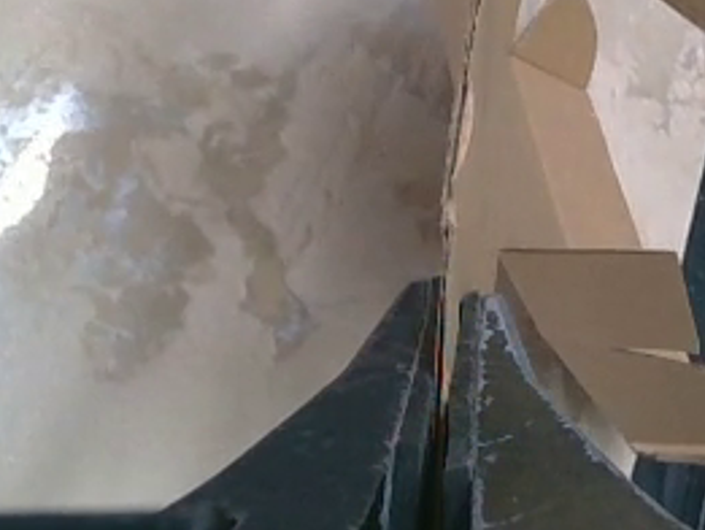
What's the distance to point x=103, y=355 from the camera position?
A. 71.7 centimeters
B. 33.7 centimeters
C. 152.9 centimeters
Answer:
B.
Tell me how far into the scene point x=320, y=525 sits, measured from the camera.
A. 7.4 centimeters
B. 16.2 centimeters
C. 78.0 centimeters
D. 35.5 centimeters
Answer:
A.
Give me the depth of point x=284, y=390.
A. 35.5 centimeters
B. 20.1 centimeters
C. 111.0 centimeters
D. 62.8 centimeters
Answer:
A.
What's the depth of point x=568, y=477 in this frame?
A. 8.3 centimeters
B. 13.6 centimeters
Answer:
A.
